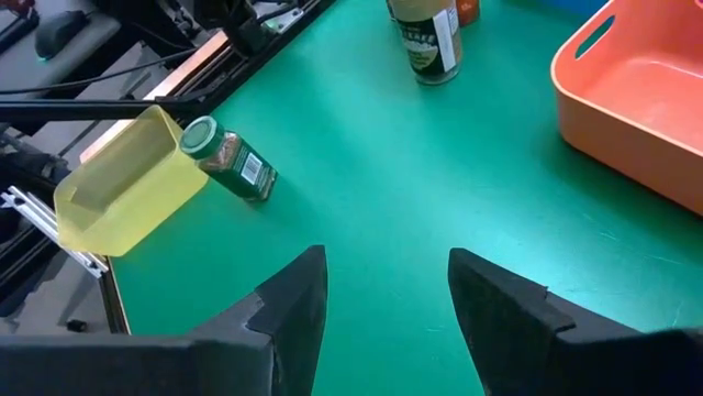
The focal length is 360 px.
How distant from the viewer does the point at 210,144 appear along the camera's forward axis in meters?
0.339

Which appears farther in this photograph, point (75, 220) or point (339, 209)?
point (75, 220)

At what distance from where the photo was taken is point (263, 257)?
38.7 centimetres

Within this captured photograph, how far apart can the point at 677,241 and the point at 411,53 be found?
11.20 inches

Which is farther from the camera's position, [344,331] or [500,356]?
[344,331]

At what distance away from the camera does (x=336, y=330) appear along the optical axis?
1.056 feet

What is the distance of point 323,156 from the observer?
420 mm

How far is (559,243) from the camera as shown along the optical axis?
28.7cm

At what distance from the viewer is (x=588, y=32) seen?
0.283 m

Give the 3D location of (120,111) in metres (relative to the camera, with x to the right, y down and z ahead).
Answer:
(-0.308, -0.116, 0.465)

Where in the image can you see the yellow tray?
[124,189]

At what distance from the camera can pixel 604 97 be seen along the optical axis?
0.326 metres

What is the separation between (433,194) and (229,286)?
0.786 ft

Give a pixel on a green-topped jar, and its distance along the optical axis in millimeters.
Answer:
(229, 160), 358 millimeters

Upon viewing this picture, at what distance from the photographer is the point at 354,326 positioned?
0.318 metres

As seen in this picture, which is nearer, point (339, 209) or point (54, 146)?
point (339, 209)

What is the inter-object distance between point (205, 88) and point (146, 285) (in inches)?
11.51

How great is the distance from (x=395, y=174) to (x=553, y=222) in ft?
0.499

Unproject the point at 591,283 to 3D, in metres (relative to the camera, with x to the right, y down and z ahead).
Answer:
(0.181, 0.064, 0.267)
